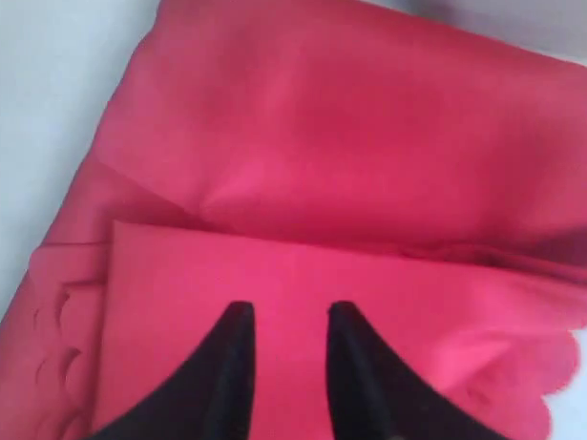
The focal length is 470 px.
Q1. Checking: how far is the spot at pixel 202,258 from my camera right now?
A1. 11 in

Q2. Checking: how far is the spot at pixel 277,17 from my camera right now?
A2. 11 in

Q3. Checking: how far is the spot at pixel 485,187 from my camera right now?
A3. 10 in

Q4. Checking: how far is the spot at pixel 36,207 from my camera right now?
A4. 12 in

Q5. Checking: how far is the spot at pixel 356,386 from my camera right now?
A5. 3 in

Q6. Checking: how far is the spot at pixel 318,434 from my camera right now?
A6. 10 in

